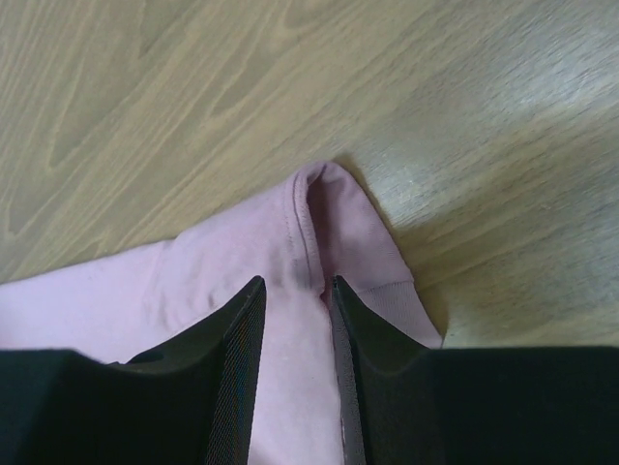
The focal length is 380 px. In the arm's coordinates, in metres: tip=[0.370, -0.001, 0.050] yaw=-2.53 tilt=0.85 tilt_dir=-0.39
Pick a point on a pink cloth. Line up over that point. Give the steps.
Pink cloth: at (309, 223)
Where the gripper would land: (313, 276)
Gap right in the picture ≈ 0.000 m
Gap up in the picture ≈ 0.022 m
Picture right, in the arm's axes = (cos(yaw), sin(yaw)) = (cos(-2.53), sin(-2.53)) = (-0.819, -0.574)
Picture up, in the arm's axes = (-sin(yaw), cos(yaw)) = (0.574, -0.819)
Move = gap right × picture right + gap up × picture up = 0.000 × (-0.819, -0.574) + 0.022 × (0.574, -0.819) = (0.013, -0.018) m
New position = tip + move = (0.370, -0.001) + (0.013, -0.018) = (0.383, -0.019) m
Length of the move = √(0.013² + (-0.018)²) = 0.022 m
Already lined up (within 0.02 m)? 0.022 ≥ 0.02, so no
